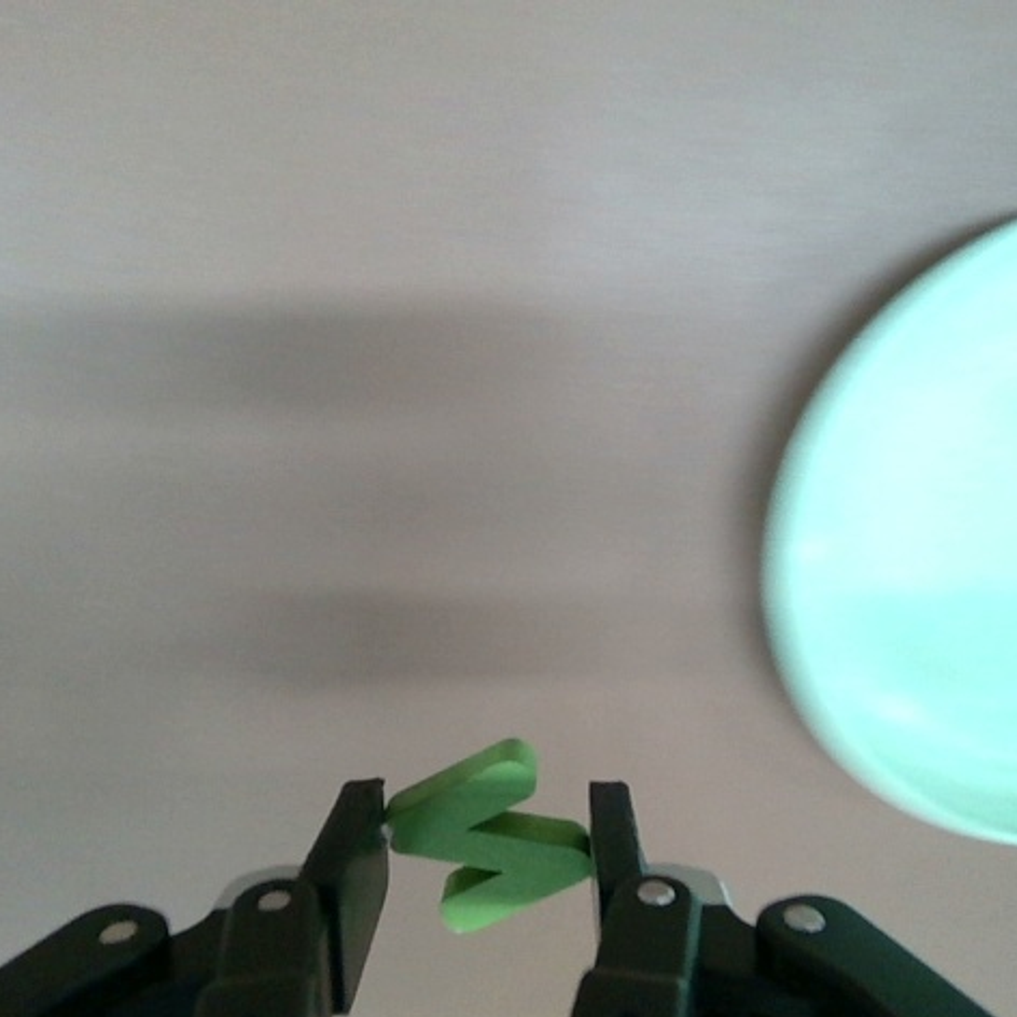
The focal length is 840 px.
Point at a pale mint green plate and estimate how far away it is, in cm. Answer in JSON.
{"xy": [1009, 520], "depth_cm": 25.6}
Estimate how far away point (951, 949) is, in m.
0.303
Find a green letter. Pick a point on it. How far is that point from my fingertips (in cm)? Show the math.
Where the fingertips would meet: at (484, 824), depth ≈ 16.4 cm
Green letter: at (494, 852), depth ≈ 15.0 cm
Ahead = object depth − fingertip depth = 15.0 − 16.4 = -1.4 cm
Right of the fingertips ≈ 0.3 cm
Down from the fingertips ≈ 0.0 cm
Distance = √(ahead² + right² + down²) = √((-1.4)² + 0.3² + 0.0²) = 1.4 cm
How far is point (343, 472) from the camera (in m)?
0.262
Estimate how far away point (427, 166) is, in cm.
23.7
